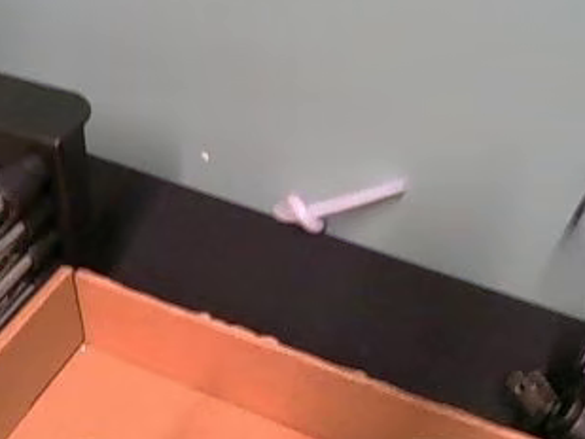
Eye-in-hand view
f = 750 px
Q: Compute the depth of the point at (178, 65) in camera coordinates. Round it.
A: ~35 cm
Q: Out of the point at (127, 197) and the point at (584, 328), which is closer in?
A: the point at (584, 328)
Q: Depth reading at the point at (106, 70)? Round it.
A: ~37 cm
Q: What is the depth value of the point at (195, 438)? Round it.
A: ~27 cm
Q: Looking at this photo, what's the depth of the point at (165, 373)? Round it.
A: ~28 cm
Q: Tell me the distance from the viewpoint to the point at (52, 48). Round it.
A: ~38 cm
